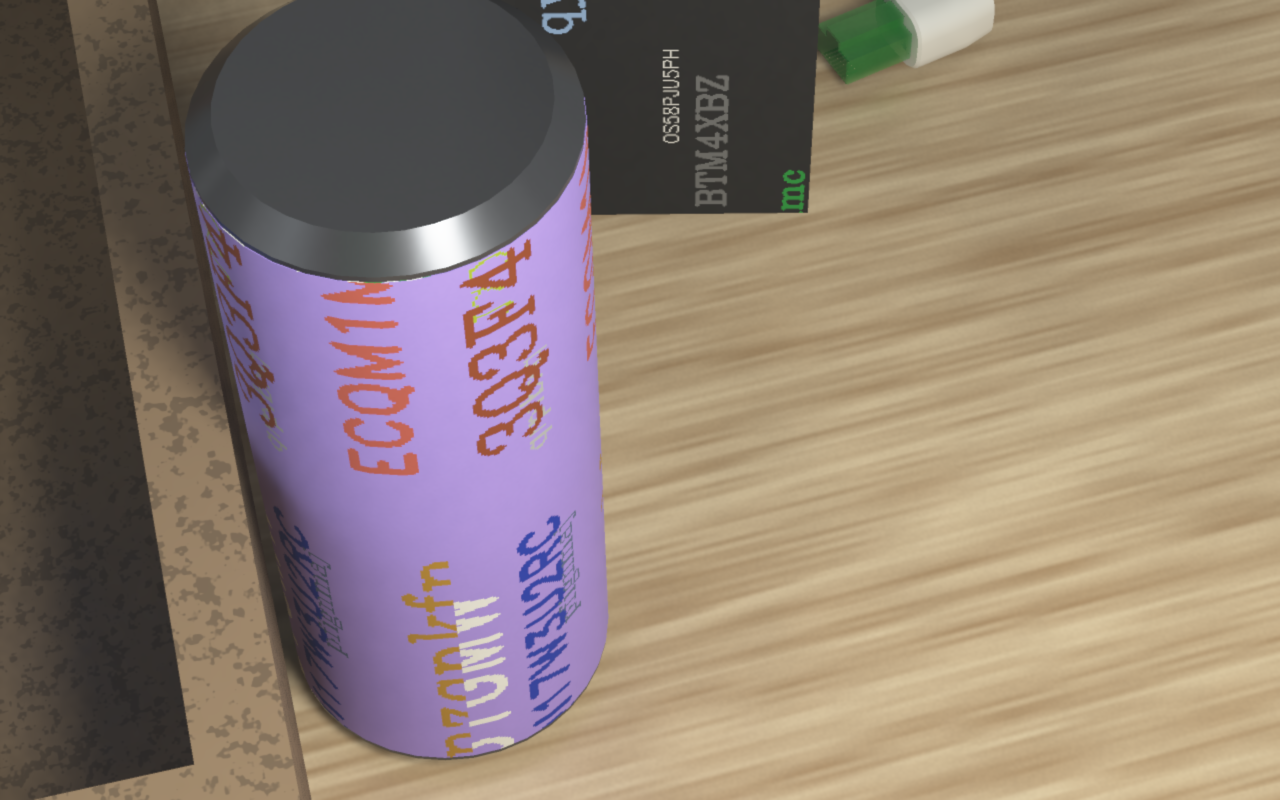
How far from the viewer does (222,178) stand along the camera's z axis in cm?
34.5

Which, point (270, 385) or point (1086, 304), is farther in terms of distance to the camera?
point (1086, 304)

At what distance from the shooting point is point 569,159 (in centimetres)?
34.9

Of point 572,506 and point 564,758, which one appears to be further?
point 564,758

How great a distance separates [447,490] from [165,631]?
99 mm

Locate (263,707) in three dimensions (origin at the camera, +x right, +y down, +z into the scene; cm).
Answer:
(-5.1, 4.2, 36.6)

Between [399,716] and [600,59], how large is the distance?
12.5 centimetres

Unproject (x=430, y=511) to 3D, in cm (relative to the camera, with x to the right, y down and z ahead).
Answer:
(-3.0, 1.6, 38.2)

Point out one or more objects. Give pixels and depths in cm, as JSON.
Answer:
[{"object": "plug", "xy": [901, 34], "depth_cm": 52.7}]

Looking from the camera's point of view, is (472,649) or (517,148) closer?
(517,148)

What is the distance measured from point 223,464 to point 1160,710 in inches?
6.47

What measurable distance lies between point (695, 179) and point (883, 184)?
0.039m

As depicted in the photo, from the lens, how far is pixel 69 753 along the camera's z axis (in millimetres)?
444

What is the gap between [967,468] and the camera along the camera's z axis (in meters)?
0.479

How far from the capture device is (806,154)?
50.0cm

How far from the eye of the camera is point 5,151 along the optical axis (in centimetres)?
52.2

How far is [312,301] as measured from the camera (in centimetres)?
34.5

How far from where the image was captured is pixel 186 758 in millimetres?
443
